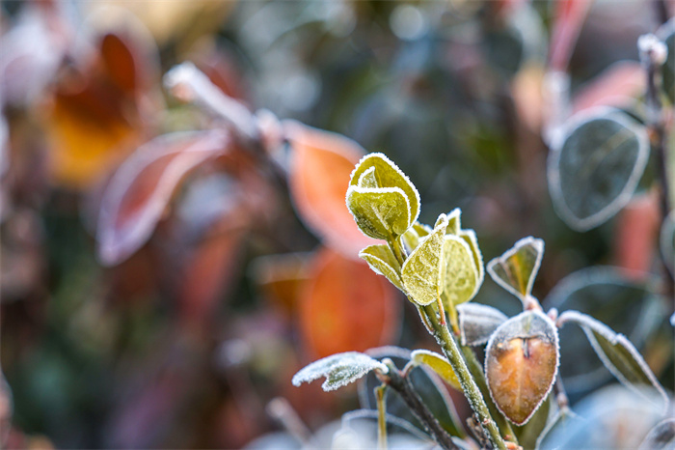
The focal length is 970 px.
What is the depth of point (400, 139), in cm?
33.7
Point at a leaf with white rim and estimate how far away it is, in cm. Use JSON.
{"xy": [596, 166], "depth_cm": 22.8}
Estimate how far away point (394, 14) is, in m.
0.35
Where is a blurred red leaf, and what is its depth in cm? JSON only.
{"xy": [325, 185], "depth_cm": 25.8}
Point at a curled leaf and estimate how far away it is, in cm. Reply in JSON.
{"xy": [149, 188], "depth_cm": 27.8}
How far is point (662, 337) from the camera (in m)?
0.25
